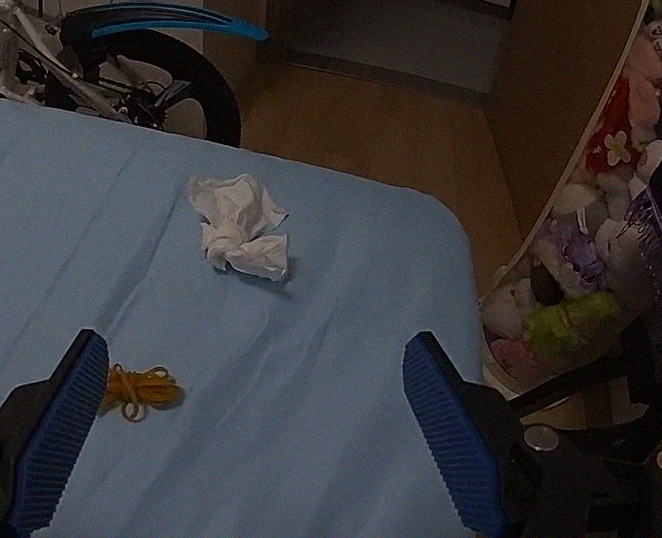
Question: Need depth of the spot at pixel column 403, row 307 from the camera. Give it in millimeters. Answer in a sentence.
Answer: The distance between the camera and the spot at pixel column 403, row 307 comes out to 381 millimeters.

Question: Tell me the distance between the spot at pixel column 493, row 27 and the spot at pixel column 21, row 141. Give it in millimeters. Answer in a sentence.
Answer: The actual distance between the spot at pixel column 493, row 27 and the spot at pixel column 21, row 141 is close to 2465 millimeters.

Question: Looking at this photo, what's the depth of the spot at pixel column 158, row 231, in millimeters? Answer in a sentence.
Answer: The camera sees the spot at pixel column 158, row 231 at a depth of 385 millimeters.

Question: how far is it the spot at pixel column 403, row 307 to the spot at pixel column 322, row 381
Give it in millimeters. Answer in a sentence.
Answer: The vector from the spot at pixel column 403, row 307 to the spot at pixel column 322, row 381 has a length of 93 millimeters.

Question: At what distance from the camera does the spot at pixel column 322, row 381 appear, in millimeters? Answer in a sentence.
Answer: The depth of the spot at pixel column 322, row 381 is 327 millimeters.

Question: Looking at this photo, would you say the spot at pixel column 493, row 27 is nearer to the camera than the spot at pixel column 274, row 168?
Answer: No

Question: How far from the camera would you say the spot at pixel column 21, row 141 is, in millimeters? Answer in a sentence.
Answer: The distance from the camera to the spot at pixel column 21, row 141 is 431 millimeters.

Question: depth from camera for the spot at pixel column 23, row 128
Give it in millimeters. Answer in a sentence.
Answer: Along the camera's viewing axis, the spot at pixel column 23, row 128 is 444 millimeters out.

